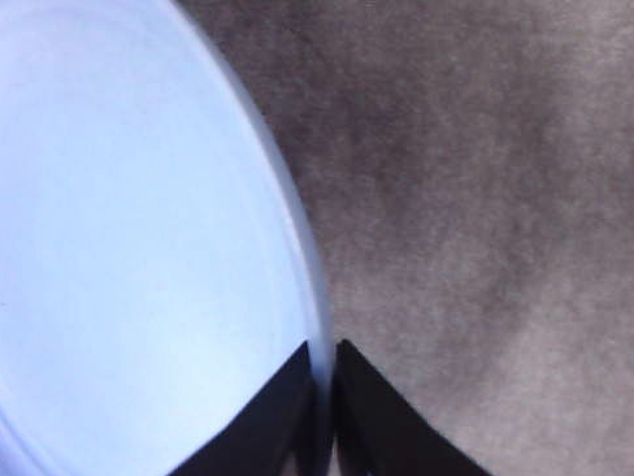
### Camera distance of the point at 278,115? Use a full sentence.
The point at 278,115 has a depth from the camera of 214 mm.

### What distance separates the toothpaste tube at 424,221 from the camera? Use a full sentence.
I don't see any toothpaste tube in this image.

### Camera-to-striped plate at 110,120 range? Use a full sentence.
I can't see the striped plate here.

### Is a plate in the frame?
Yes.

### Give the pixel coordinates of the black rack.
I can't answer that: there isn't a black rack in the photo.

